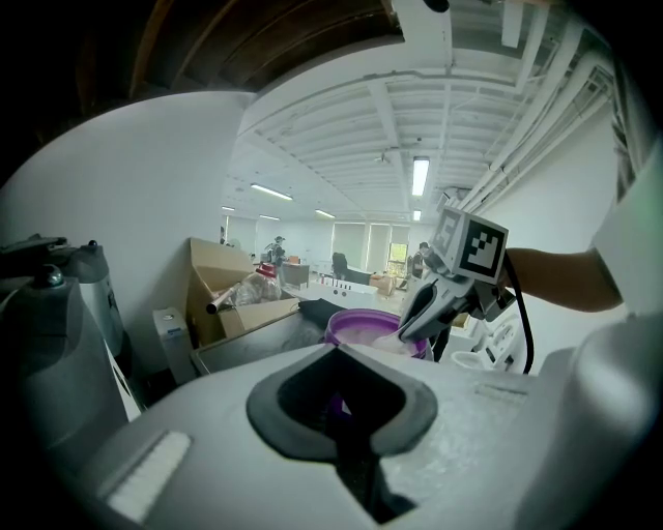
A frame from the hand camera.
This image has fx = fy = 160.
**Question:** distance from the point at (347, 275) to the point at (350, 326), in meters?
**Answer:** 4.498 meters

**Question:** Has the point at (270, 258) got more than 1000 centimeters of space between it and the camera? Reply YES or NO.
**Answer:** NO

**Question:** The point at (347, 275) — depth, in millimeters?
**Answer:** 4779 millimeters

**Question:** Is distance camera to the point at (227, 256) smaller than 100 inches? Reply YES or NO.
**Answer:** YES

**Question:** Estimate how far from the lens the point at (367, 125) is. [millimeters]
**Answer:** 1400 millimeters

